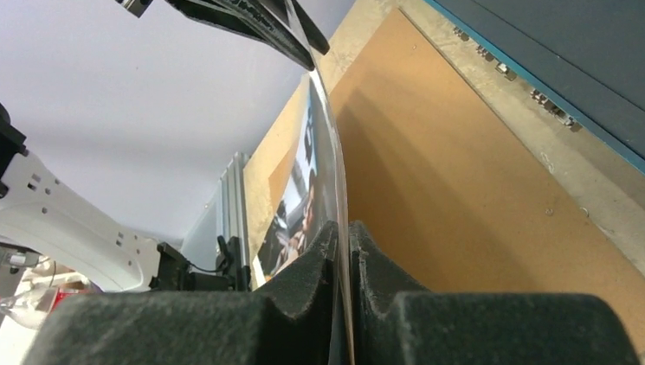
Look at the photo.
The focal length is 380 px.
Question: Does the camera see the brown board located at (458, 191) from a shorter distance than point (34, 9)? (Y/N)
Answer: Y

Question: Does the camera see point (523, 290) from a shorter distance than point (401, 100)? (Y/N)
Answer: Y

Question: Does the camera see point (448, 174) from a shorter distance than point (548, 0)? (Y/N)
Answer: N

Question: Does the camera see point (351, 209) from a shorter distance than point (440, 151)? (Y/N)
Answer: N

